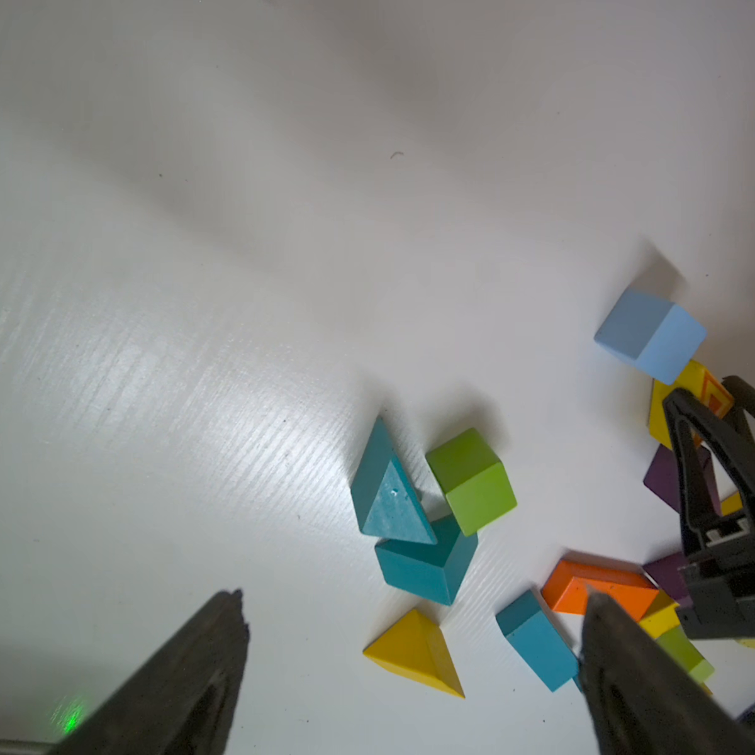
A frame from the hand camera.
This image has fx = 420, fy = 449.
* **finger alignment to the small yellow block at [408, 651]:** 3 millimeters left; 150 millimeters down
* **sideways and up-down TCP shift to the pale blue block at [651, 334]:** 107 millimeters right; 18 millimeters up
* **the orange bar at [572, 577] left/right from fingers:** 100 millimeters right
* **the pale blue block at [651, 334] depth along approach from the fingertips:** 115 millimeters
